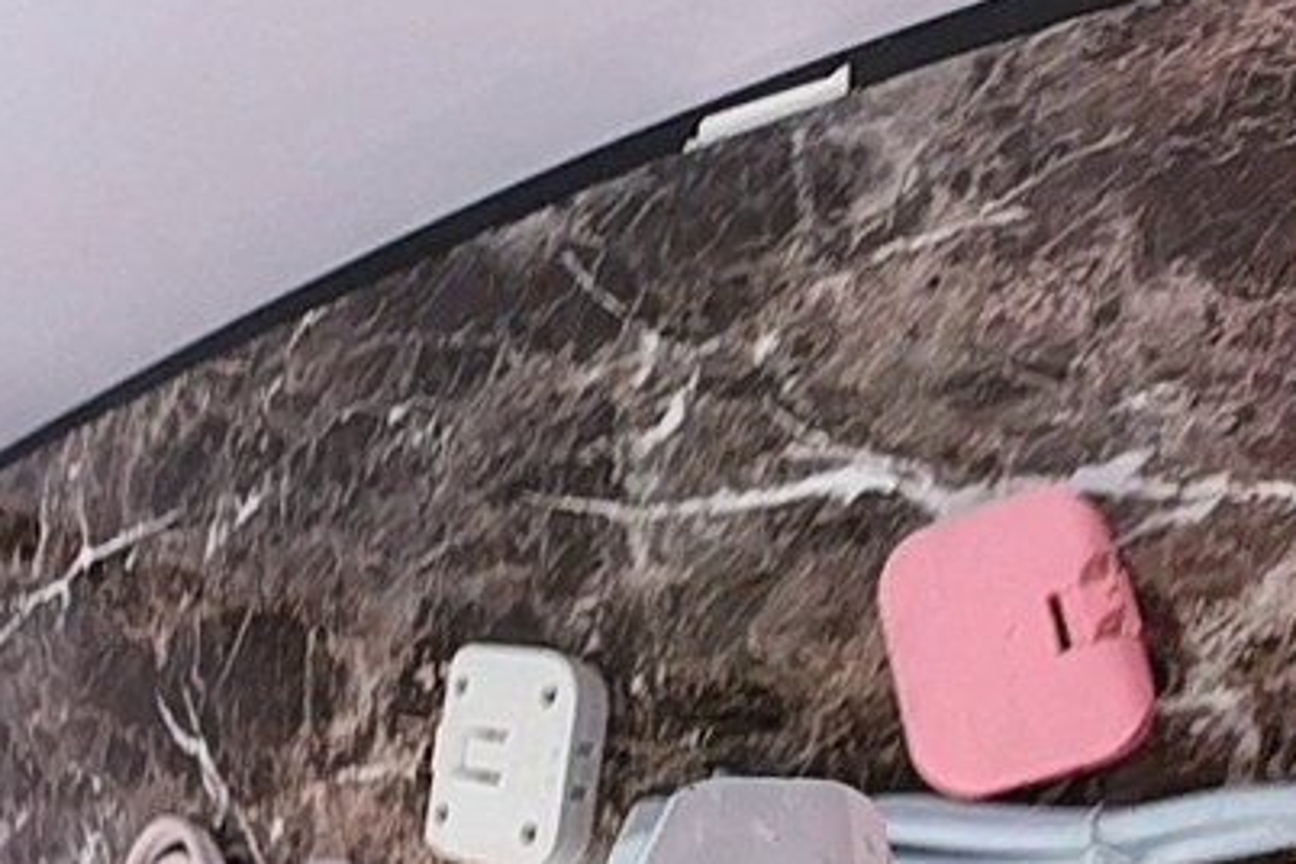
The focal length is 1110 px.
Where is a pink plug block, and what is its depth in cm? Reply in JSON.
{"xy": [1010, 610], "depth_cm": 24.5}
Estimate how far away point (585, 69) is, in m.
0.37
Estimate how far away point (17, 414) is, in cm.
62.3
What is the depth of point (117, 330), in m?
0.53
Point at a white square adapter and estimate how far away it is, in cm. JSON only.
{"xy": [523, 720], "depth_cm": 30.9}
